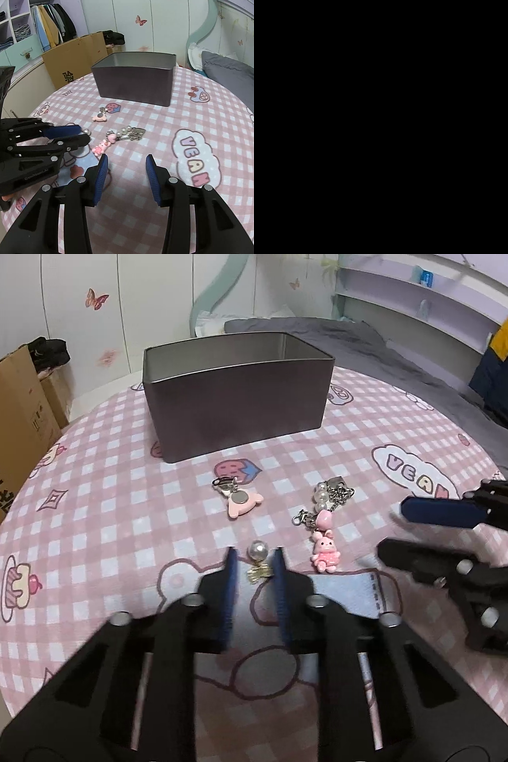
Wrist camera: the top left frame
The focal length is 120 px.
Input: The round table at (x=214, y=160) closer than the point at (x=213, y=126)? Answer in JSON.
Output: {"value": true}
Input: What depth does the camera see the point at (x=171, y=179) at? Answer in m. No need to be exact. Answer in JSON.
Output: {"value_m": 0.08}
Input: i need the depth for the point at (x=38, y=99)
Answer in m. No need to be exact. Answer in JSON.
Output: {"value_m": 0.77}
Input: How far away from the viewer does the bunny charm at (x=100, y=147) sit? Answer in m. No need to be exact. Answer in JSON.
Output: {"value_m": 0.15}
